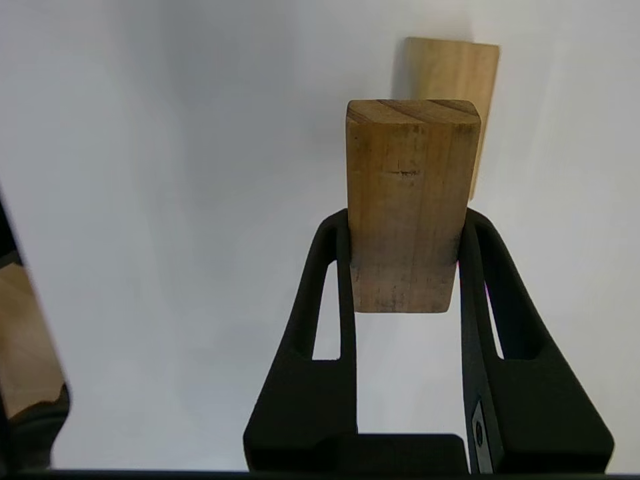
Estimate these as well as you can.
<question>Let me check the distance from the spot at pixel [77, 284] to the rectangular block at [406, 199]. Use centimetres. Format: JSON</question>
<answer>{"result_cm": 21.2}</answer>
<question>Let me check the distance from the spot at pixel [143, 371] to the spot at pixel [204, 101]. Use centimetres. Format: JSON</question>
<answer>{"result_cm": 16.9}</answer>
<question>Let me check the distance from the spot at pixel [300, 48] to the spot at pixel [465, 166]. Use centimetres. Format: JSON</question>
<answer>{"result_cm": 13.5}</answer>
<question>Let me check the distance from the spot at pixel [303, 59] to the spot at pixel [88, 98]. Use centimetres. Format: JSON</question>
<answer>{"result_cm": 10.4}</answer>
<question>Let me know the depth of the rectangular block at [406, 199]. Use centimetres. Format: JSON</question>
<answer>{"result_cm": 11.5}</answer>
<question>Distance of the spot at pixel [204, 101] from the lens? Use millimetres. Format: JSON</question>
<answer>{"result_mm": 219}</answer>
